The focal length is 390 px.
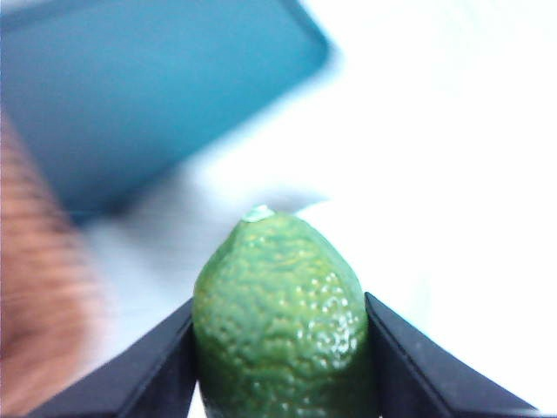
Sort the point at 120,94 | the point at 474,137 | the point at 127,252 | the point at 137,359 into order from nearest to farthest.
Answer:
the point at 137,359, the point at 127,252, the point at 120,94, the point at 474,137

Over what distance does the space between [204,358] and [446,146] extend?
33.3 cm

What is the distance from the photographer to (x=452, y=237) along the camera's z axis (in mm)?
342

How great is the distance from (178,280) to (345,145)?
0.173 m

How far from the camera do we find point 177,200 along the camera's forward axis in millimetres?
276

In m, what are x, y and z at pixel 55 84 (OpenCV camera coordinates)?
(-0.156, -0.085, 0.270)

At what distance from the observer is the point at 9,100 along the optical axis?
25.8 centimetres

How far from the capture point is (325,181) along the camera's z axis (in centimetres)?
31.7

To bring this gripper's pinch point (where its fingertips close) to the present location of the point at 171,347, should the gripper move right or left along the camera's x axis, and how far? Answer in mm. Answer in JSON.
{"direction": "left", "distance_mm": 27}

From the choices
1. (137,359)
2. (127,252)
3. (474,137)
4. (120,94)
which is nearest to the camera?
(137,359)

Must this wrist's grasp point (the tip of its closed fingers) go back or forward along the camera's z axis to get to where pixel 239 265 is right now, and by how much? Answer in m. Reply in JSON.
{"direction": "back", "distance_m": 0.027}

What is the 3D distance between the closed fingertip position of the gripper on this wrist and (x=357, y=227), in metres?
0.201

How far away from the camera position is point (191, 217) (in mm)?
276

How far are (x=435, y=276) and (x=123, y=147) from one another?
26.0cm

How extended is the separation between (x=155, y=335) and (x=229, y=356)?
20mm

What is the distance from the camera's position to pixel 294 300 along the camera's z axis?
0.088 meters

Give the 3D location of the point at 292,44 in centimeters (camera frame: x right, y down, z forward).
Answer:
(0.7, -14.2, 34.1)

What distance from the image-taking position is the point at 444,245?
1.106 ft

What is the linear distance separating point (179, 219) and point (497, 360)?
0.910ft

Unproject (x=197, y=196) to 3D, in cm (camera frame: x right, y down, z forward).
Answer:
(-6.2, -0.9, 28.1)

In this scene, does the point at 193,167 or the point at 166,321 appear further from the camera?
the point at 193,167

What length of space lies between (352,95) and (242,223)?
269 millimetres

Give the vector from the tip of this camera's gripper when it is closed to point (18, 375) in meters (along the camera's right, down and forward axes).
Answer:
(-0.121, 0.045, 0.054)

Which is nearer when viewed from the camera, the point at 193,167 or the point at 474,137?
the point at 193,167

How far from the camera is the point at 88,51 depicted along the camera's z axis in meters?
0.283

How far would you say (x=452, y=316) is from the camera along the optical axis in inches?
12.67

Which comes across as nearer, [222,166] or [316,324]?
[316,324]
